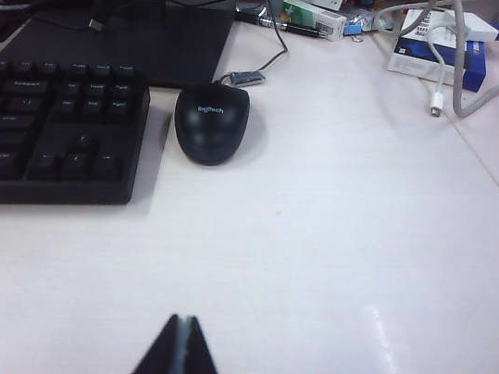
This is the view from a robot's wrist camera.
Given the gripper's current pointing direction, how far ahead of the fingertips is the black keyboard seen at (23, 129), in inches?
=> Looks like 8.0 inches.
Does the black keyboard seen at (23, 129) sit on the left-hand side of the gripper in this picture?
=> yep
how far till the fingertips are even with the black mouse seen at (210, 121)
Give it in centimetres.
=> 23.2 centimetres more.
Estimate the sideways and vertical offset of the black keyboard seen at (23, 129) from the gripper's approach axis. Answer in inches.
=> The gripper should go 5.3 inches to the left and 2.0 inches down.
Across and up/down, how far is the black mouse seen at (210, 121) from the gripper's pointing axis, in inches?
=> The alignment correction needed for the black mouse seen at (210, 121) in the gripper frame is 0.2 inches to the left and 2.3 inches down.
